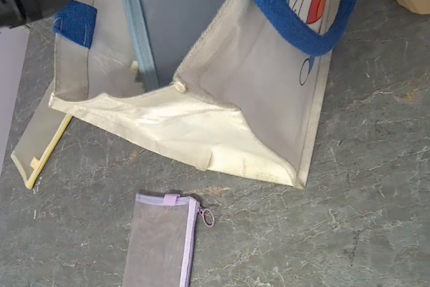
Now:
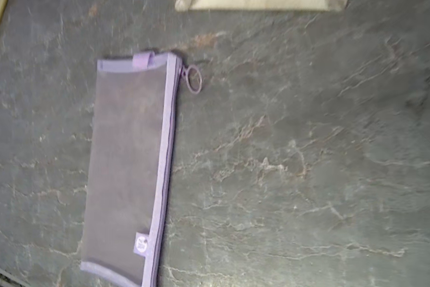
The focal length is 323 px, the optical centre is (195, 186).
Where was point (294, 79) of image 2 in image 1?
[275, 226]
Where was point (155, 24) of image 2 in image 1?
[180, 174]
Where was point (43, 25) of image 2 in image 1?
[91, 159]
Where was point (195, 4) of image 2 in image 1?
[210, 167]
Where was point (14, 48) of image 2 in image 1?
[64, 172]
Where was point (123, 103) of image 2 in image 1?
[153, 226]
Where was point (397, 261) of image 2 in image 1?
out of view
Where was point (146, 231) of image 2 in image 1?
out of view
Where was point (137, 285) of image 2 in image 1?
out of view
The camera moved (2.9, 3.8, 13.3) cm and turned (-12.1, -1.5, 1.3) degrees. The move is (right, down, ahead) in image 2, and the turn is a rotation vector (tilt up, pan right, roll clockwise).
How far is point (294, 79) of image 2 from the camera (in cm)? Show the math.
Match in image 1: (275, 226)
Lens distortion: small, but non-square pixels can throw off triangulation
Depth ~ 25.0 cm
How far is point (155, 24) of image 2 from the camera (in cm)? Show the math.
Match in image 1: (180, 174)
Lens distortion: small, but non-square pixels can throw off triangulation
Depth ~ 32.6 cm
